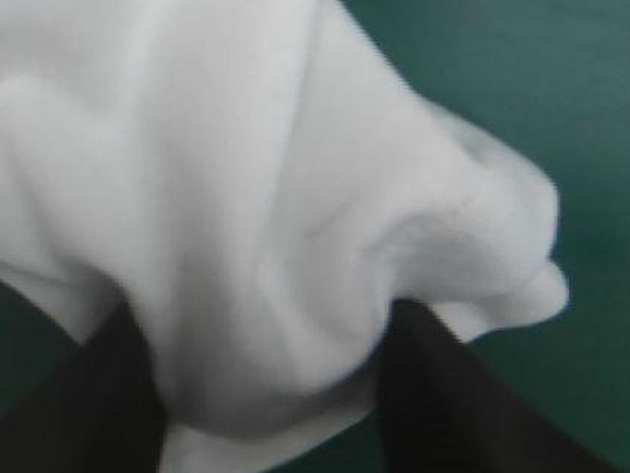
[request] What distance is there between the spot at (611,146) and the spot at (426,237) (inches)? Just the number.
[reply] 1.1
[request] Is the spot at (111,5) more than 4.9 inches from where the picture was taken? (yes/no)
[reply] no
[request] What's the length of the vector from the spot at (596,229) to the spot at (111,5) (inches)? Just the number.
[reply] 2.9
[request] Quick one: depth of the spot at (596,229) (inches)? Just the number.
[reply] 4.2
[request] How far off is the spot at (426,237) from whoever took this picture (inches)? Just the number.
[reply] 4.2
